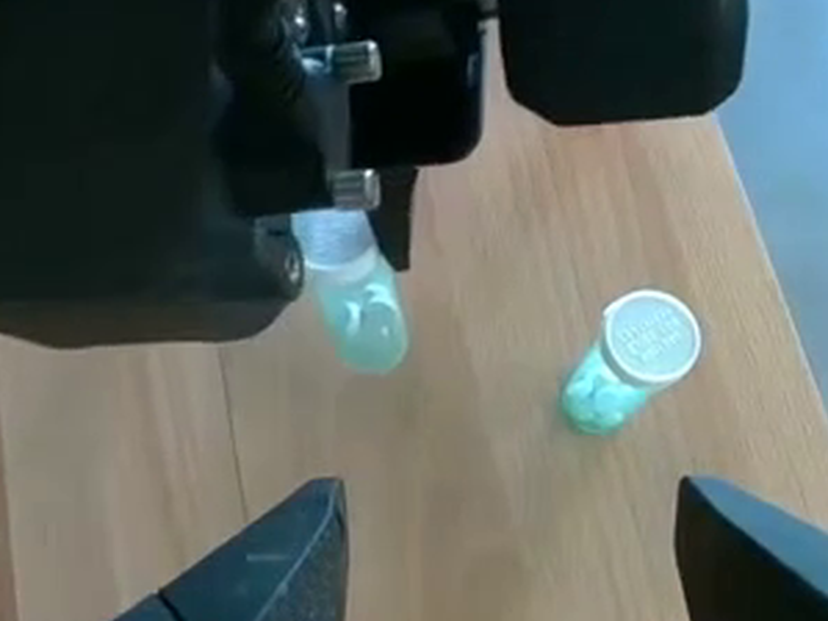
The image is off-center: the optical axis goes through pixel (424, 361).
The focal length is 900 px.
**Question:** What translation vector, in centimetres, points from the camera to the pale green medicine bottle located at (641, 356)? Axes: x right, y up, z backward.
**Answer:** (5.3, 0.0, -23.9)

